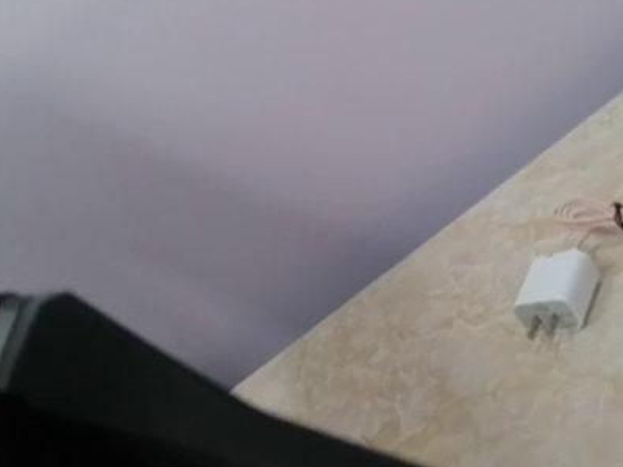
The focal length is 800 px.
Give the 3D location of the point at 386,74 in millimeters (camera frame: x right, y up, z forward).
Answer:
(62, 134, 659)

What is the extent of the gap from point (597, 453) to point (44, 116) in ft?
1.565

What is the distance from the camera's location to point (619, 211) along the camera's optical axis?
1.589 ft

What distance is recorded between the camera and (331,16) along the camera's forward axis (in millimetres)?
635

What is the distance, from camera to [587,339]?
443 mm

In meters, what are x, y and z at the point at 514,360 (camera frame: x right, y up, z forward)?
(0.123, -0.077, 0.472)

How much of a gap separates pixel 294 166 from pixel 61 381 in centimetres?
55.4

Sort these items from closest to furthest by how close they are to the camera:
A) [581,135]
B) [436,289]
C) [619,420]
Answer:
[619,420] → [436,289] → [581,135]

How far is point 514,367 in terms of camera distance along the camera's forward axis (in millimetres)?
467

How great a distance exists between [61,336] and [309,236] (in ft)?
1.866

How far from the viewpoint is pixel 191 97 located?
0.637 m

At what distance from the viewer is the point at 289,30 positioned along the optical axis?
633mm

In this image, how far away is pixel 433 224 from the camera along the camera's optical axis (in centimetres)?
71.2

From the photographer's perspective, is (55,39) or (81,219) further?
(81,219)

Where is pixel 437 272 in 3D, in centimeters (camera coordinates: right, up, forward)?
(9.8, -3.0, 60.9)

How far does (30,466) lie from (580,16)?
2.157 ft

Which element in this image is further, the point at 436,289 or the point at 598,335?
the point at 436,289

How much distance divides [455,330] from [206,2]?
0.316 metres

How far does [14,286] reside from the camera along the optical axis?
66.1 cm

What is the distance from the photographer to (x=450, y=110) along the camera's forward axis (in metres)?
0.679

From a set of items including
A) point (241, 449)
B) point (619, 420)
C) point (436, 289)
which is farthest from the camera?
point (436, 289)

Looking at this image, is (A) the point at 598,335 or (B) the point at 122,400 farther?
(A) the point at 598,335

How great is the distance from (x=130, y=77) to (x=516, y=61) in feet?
1.074
